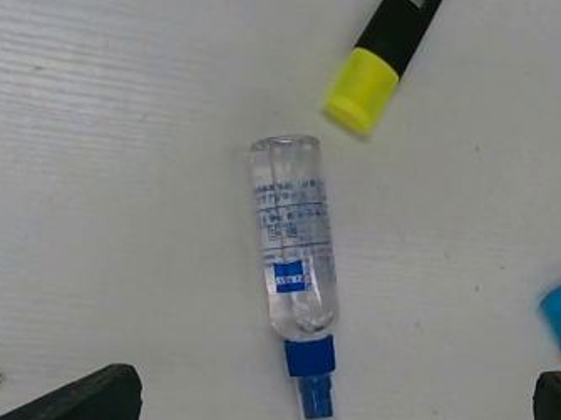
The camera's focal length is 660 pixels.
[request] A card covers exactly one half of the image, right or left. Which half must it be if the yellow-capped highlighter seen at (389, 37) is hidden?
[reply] Right.
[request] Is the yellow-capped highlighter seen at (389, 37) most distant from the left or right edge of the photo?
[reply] Left.
